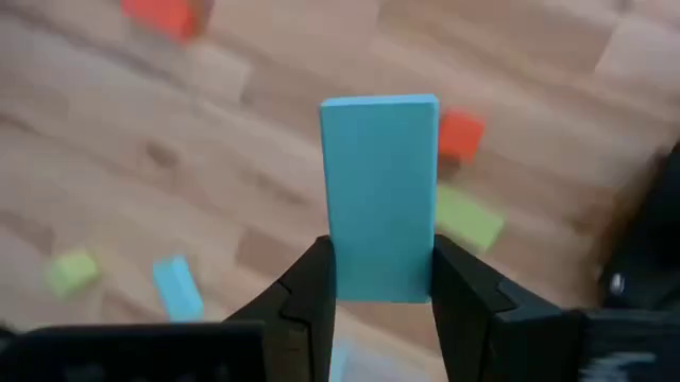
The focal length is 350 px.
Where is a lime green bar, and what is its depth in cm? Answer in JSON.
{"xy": [465, 219], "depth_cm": 27.3}
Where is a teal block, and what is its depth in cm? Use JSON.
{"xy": [378, 128], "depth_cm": 8.5}
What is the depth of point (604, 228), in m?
0.27
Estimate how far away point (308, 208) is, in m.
0.31
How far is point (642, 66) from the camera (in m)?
0.25
